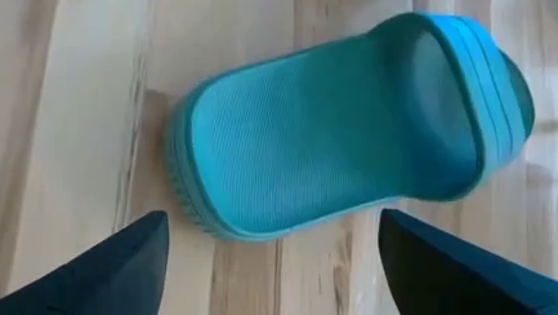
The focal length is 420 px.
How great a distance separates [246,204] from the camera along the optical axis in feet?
0.609

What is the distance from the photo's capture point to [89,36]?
18.3 centimetres

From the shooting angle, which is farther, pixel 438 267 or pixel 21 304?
pixel 438 267

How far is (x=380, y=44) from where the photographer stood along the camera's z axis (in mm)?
244

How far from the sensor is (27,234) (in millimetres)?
163

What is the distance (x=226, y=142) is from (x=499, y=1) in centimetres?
29.3

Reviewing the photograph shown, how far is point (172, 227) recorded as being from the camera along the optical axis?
7.71 inches

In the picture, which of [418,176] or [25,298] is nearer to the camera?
[25,298]

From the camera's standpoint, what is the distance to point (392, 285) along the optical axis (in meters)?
0.101

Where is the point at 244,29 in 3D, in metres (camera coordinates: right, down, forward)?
(-0.019, -0.070, 0.228)

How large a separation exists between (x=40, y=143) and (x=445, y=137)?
213 mm

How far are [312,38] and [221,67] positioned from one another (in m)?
0.066

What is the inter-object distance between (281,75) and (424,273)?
139 millimetres

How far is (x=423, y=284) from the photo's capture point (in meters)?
0.088

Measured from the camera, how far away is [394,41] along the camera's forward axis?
24.5cm

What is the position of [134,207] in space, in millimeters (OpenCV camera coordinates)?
(-67, 23, 187)

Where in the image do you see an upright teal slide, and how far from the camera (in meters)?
(335, 131), 0.222 meters

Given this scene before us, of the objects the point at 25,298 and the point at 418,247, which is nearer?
the point at 25,298
